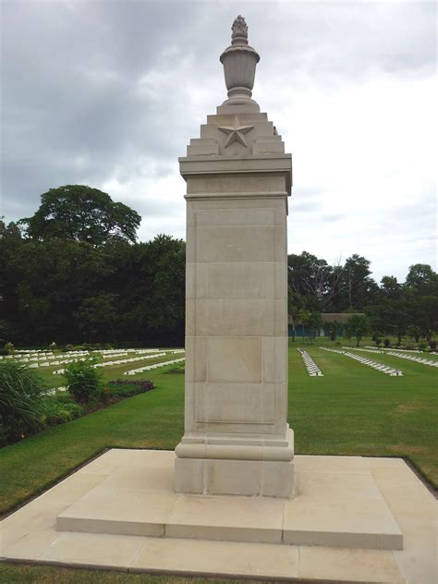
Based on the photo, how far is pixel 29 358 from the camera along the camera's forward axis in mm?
31578

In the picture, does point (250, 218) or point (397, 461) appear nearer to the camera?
point (250, 218)

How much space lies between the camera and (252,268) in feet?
21.6

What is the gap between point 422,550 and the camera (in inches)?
202

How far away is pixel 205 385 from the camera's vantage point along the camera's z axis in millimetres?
6590

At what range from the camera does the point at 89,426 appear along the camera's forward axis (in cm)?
1160

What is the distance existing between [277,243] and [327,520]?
11.0 feet

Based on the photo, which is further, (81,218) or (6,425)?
(81,218)

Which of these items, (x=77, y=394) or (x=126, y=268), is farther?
(x=126, y=268)

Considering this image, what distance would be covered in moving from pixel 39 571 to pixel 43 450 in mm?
4883

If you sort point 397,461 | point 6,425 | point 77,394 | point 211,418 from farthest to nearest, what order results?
point 77,394, point 6,425, point 397,461, point 211,418

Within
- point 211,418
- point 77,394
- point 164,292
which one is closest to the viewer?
point 211,418

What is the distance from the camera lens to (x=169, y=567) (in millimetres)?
4801

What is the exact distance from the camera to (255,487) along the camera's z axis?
6285 mm

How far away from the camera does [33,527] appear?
5.81 m

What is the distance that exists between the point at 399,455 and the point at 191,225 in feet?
18.6

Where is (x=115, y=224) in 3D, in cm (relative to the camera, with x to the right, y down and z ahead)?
(-1391, -917, 6750)

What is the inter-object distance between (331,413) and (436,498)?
6.40 m

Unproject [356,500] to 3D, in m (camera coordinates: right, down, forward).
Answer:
(1.67, 2.53, 6.08)

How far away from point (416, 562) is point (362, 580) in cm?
68

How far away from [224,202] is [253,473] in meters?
3.53

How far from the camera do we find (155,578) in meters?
4.63

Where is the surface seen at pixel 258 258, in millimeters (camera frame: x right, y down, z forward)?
(518, -445, 6598)
